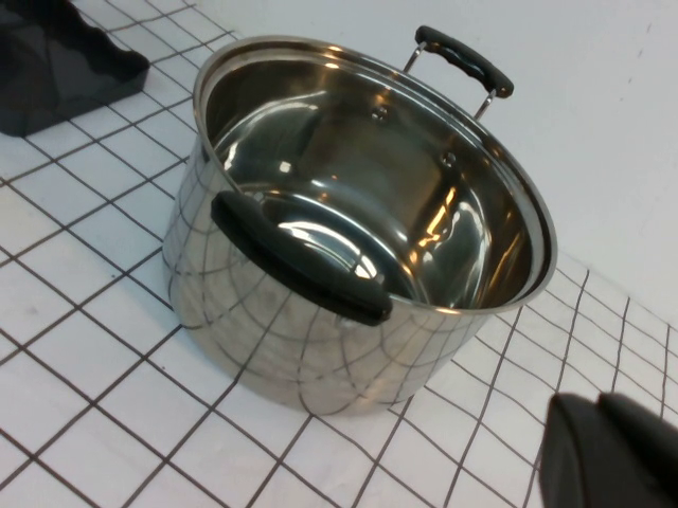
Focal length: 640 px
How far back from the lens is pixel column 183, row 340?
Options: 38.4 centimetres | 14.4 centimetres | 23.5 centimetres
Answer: 38.4 centimetres
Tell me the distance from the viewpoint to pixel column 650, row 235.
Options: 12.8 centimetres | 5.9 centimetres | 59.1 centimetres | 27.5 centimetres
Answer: 59.1 centimetres
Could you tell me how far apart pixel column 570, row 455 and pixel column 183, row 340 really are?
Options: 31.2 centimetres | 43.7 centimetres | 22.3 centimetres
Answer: 31.2 centimetres
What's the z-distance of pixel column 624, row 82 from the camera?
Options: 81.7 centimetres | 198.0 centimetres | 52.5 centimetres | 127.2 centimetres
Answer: 52.5 centimetres
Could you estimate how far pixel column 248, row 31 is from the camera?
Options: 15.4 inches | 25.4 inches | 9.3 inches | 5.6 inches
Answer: 25.4 inches
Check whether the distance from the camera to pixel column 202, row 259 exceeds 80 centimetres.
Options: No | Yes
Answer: No
